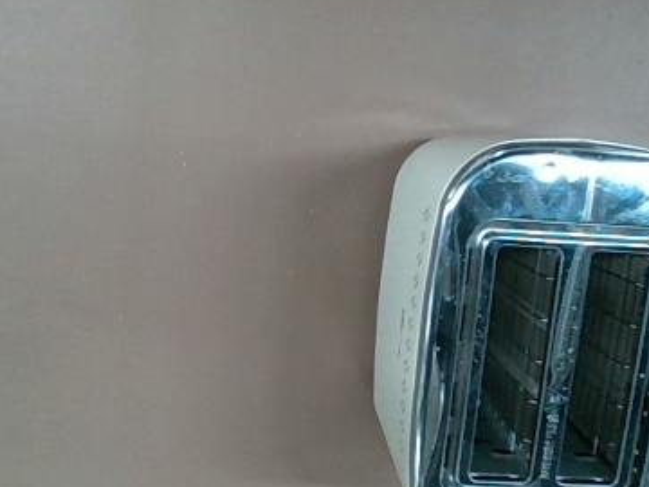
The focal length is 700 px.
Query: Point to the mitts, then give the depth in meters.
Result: no mitts in this image
